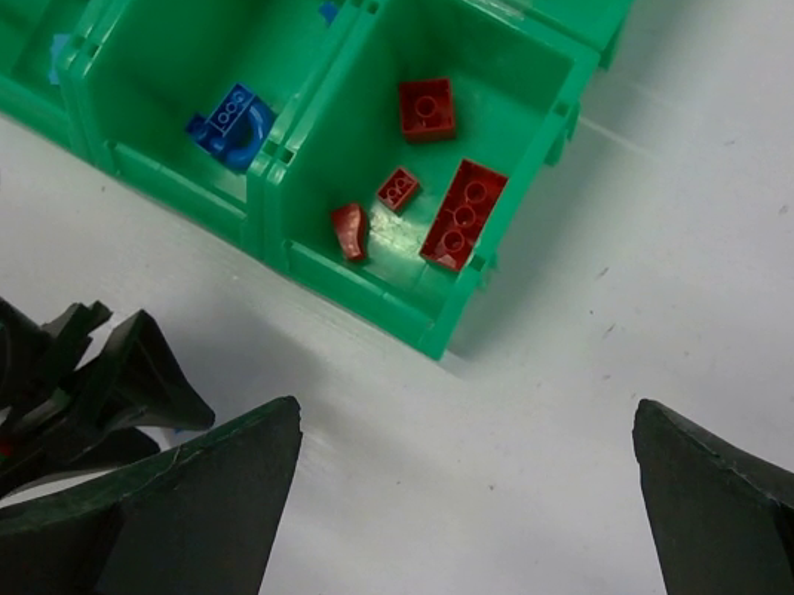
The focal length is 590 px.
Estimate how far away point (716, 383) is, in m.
0.36
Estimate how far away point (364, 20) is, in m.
0.30
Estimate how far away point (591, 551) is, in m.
0.36
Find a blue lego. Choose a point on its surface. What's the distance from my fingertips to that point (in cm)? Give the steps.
Where the fingertips would meet: pixel (464, 412), depth ~ 14.9 cm
Blue lego: pixel (230, 123), depth ~ 36.2 cm
Forward = object depth - fingertip depth = 36.2 - 14.9 = 21.3 cm
Right of the fingertips ~ -15.4 cm
Down from the fingertips ~ -15.4 cm
Straight-line distance = sqrt(forward**2 + right**2 + down**2) = sqrt(21.3**2 + (-15.4)**2 + (-15.4)**2) = 30.5 cm
